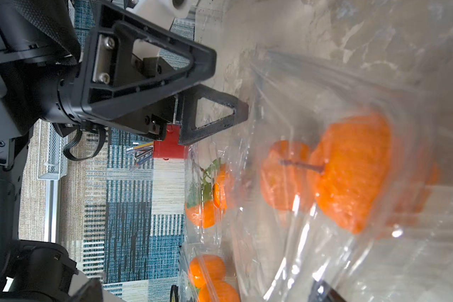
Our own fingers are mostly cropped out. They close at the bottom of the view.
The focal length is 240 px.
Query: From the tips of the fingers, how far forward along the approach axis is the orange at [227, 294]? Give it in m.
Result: About 0.161 m, forward only.
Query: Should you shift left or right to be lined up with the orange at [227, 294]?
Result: The answer is right.
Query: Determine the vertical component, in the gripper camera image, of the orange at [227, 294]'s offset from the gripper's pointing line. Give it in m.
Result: A correction of 0.236 m down.
